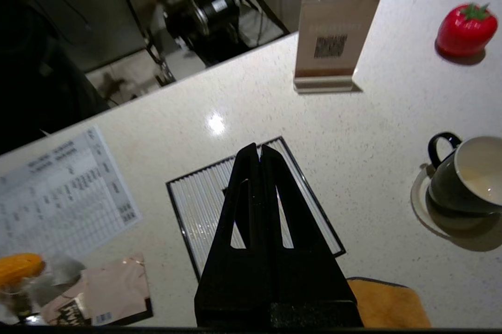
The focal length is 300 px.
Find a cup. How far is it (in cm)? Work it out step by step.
Pixel: (479, 186)
Edge pixels: (478, 137), (478, 214)
Apparent size = 214 - 137 = 77 px
Actual size ≈ 9.2 cm
Distance = focal length * actual size / apparent size = 300 * 9.2 / 77 = 35.8 cm
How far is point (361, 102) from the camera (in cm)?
49.7
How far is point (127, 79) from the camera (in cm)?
164.3
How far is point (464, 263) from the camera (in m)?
0.388
